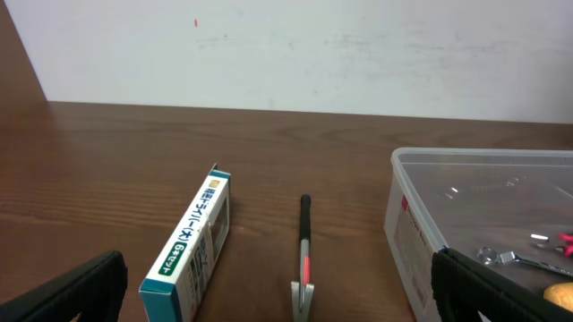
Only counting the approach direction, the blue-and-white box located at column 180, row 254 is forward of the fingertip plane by 8.6 centimetres.
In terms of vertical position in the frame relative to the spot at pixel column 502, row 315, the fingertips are further up.
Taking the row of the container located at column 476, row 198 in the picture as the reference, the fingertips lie below it.
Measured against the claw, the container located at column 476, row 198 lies right.
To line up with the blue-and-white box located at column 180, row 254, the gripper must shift left.
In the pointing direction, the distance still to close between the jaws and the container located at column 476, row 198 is 20.3 centimetres.
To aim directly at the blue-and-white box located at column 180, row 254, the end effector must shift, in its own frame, down.
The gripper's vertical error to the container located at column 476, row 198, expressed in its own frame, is 10.7 centimetres down.
